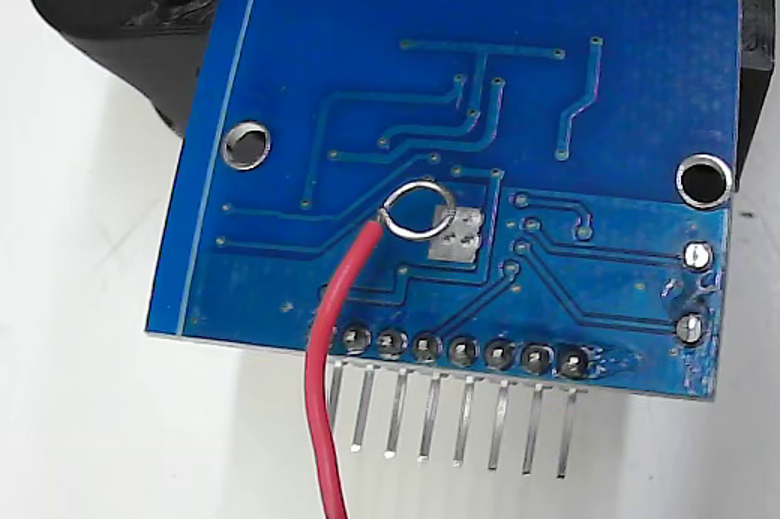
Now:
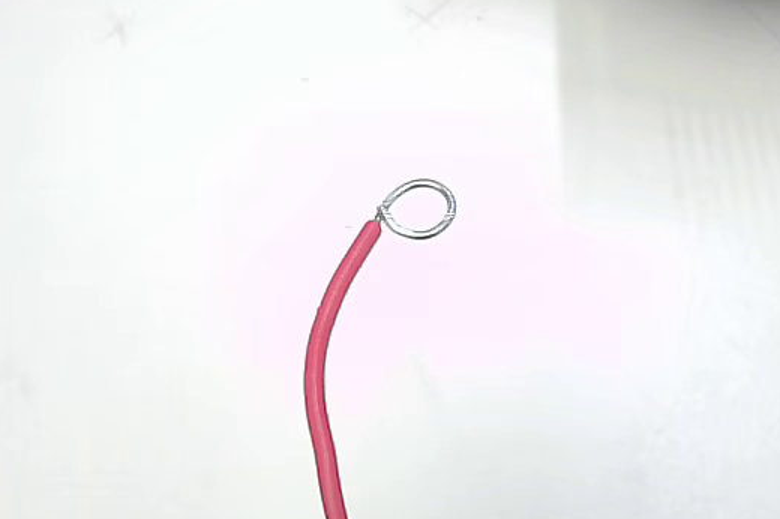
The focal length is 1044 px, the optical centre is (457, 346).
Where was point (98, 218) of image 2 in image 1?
out of view
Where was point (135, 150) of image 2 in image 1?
out of view
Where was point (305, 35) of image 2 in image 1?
[0, 261]
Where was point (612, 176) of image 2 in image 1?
out of view
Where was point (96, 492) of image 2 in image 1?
out of view
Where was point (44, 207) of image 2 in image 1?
out of view
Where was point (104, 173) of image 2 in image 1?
out of view
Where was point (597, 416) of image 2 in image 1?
out of view
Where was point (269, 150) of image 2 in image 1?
out of view
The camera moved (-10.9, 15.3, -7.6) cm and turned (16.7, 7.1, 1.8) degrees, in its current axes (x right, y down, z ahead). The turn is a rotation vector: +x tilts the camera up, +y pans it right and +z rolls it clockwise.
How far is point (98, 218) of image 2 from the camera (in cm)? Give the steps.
Same point in image 1: out of view, so can't triangulate
Depth ≈ 28.6 cm
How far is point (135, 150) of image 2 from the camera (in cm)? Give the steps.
Same point in image 1: out of view, so can't triangulate
Depth ≈ 29.7 cm
